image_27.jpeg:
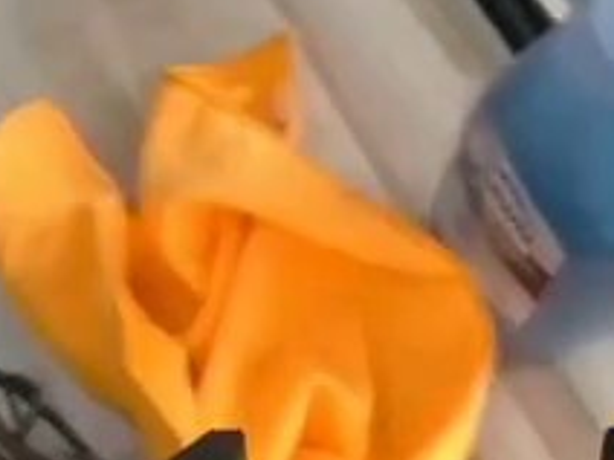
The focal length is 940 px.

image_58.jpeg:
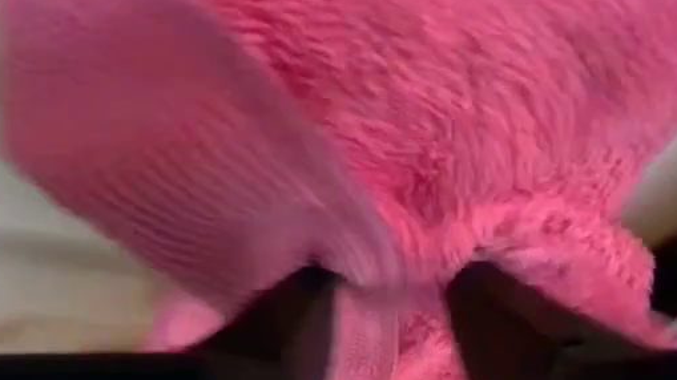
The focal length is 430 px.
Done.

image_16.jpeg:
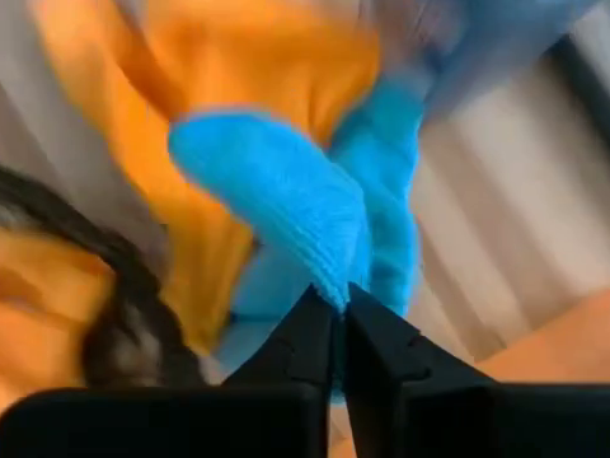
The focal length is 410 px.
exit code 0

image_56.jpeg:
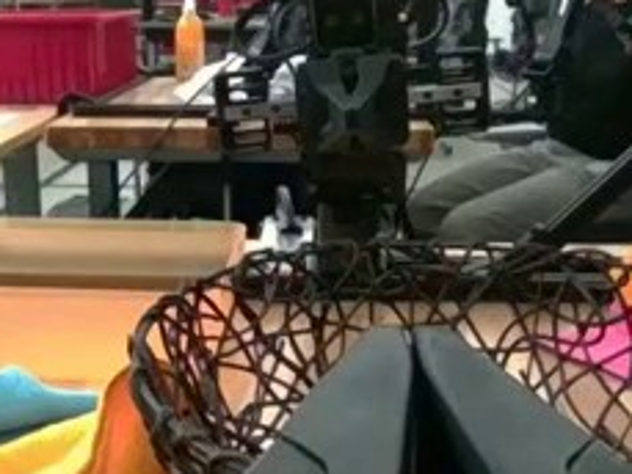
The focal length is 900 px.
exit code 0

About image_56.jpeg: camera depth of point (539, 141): 95 inches
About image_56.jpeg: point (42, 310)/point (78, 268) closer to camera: Point (42, 310)
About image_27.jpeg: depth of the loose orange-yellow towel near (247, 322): 16 inches
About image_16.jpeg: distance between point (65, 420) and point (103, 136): 12 inches
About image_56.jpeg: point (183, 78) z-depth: 96 inches
